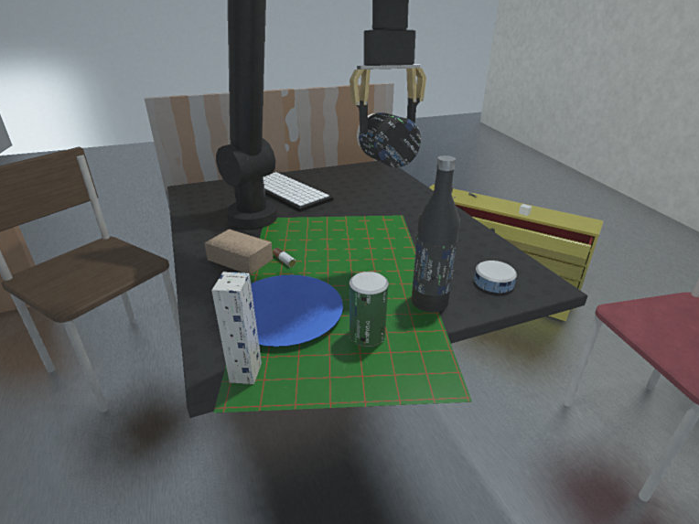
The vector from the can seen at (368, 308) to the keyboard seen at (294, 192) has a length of 72.2 cm.
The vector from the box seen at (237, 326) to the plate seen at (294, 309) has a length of 23.0 cm.
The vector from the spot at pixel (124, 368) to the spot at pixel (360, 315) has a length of 152.0 cm.
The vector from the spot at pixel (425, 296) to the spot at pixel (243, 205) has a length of 58.0 cm.
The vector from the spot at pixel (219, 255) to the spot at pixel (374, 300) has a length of 45.1 cm.
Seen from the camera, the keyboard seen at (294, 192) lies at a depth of 135.9 cm.
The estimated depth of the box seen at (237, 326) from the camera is 64.4 cm.
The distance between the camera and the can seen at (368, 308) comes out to 73.2 cm.
